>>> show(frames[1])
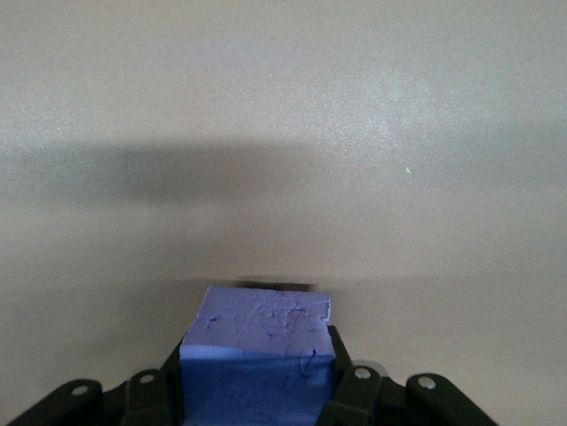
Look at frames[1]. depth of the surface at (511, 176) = 18.0cm
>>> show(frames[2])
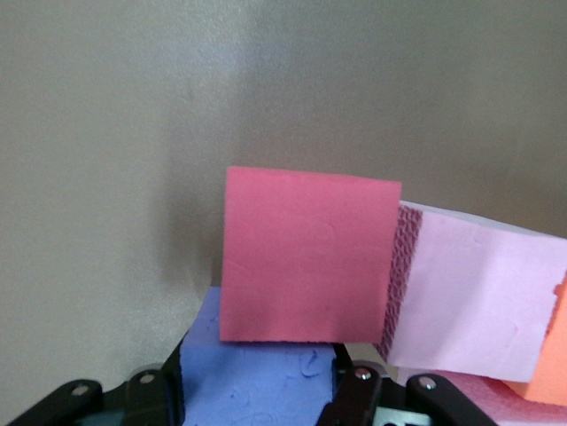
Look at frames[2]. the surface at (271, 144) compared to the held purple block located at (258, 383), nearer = The held purple block located at (258, 383)
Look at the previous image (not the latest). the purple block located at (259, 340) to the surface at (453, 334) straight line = 13.2cm
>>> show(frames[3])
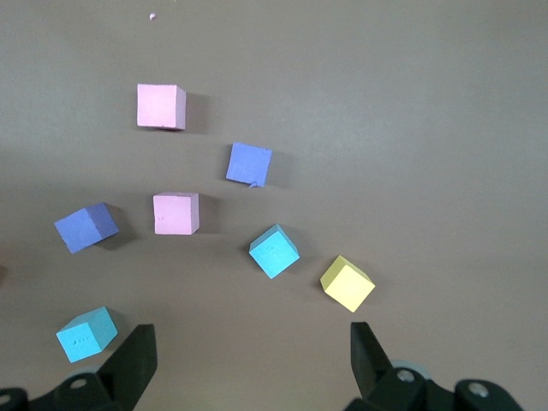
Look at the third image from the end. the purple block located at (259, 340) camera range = 12.4cm
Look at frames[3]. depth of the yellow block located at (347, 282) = 54.7cm
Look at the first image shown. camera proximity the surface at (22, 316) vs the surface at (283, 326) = The surface at (283, 326)
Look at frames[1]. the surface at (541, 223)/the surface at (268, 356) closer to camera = The surface at (268, 356)
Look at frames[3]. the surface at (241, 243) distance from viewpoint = 59.9cm
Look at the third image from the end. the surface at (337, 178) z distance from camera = 17.8cm
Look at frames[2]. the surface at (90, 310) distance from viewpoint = 16.9cm
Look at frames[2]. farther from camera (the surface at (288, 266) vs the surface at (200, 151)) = The surface at (200, 151)
